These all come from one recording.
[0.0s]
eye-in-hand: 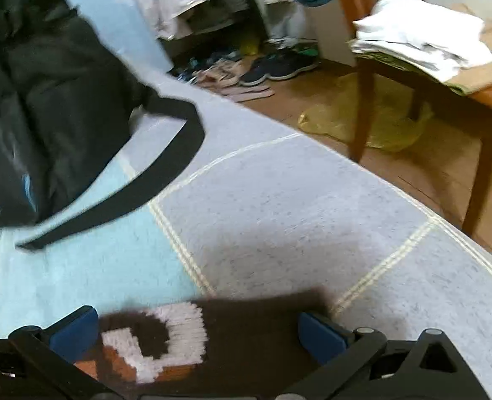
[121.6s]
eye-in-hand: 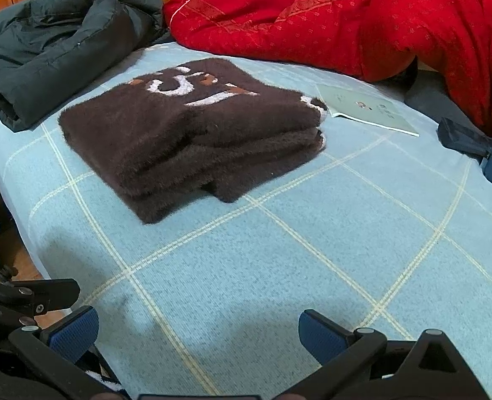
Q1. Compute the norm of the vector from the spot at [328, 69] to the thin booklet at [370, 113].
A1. roughly 0.26 metres

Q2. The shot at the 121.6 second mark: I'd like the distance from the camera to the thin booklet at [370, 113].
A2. roughly 0.57 metres

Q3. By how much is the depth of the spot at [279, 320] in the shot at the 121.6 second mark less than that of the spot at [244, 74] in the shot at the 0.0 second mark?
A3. 1.30 metres

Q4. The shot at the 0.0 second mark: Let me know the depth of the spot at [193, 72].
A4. roughly 1.72 metres

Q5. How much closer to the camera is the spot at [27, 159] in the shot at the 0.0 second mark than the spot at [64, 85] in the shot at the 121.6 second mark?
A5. 0.22 metres

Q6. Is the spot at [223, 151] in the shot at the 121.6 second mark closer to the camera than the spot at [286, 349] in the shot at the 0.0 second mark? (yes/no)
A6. no

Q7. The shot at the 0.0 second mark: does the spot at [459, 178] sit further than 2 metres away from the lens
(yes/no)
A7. no

